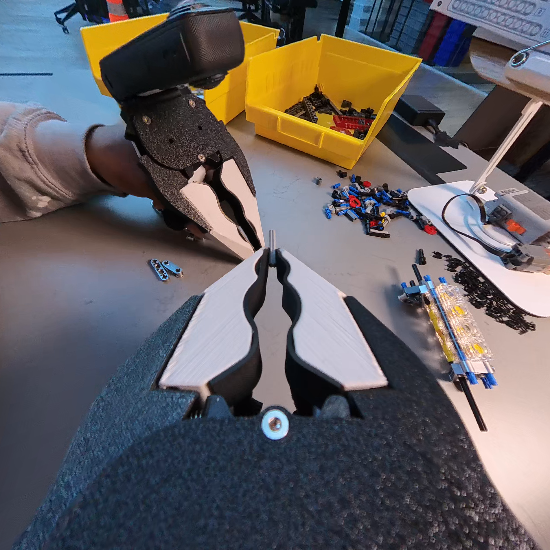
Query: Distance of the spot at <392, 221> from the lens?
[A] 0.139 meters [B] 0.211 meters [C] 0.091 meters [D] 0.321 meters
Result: D
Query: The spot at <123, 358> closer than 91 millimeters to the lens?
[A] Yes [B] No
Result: B
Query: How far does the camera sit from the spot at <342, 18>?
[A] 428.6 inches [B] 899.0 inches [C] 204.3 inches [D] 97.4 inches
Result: D
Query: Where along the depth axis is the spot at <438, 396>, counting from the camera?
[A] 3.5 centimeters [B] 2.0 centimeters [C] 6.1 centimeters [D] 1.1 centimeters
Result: C
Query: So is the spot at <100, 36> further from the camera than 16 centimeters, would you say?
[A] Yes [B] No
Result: A
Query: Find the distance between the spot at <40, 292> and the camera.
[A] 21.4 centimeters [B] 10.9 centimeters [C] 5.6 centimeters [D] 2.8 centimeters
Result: A
